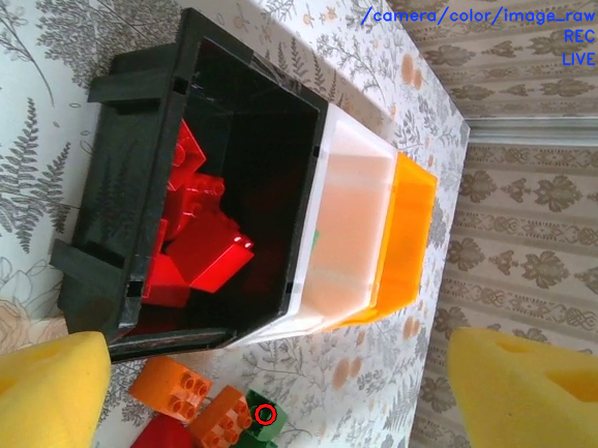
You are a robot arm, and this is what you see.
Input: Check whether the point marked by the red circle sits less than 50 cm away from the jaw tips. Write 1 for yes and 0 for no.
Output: 1
